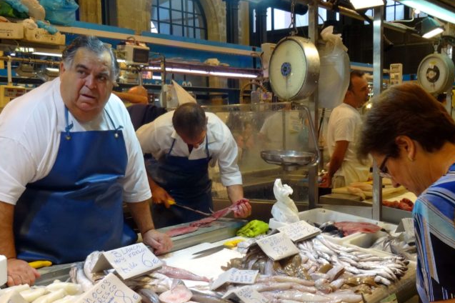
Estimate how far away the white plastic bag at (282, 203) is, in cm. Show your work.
Opposite edges: (278, 178), (284, 225)
Actual span ≈ 32.7 cm
Span in the image = sqrt((284 - 278)^2 + (225 - 178)^2) = 47 px
Focal length ≈ 600 px
Distance = focal length * actual span / span in the image = 600 * 32.7 / 47 = 417.4 cm
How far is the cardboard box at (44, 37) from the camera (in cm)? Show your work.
Opposite edges: (24, 33), (65, 39)
Actual span ≈ 40.1 cm
Span in the image = sqrt((65 - 24)^2 + (39 - 33)^2) = 41 px
Distance = focal length * actual span / span in the image = 600 * 40.1 / 41 = 586.8 cm
